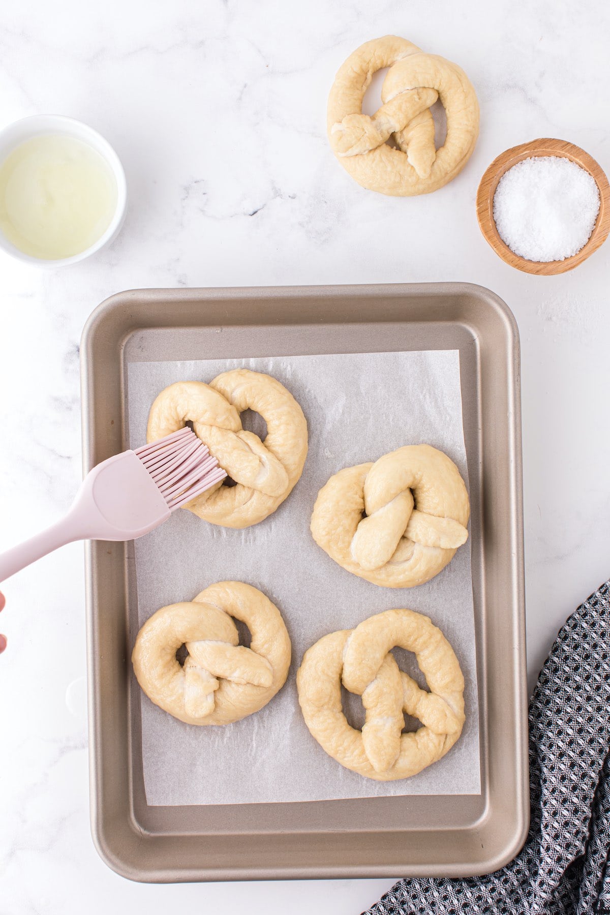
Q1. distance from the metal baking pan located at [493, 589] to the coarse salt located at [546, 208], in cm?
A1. Approximately 22.8 cm

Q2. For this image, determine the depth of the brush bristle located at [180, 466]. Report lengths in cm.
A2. Approximately 57.2 cm

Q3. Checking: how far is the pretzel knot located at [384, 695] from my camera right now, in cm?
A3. Approximately 57.9 cm

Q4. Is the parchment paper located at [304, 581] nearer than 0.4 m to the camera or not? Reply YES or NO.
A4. NO

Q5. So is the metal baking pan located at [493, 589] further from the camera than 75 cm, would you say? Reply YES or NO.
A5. NO

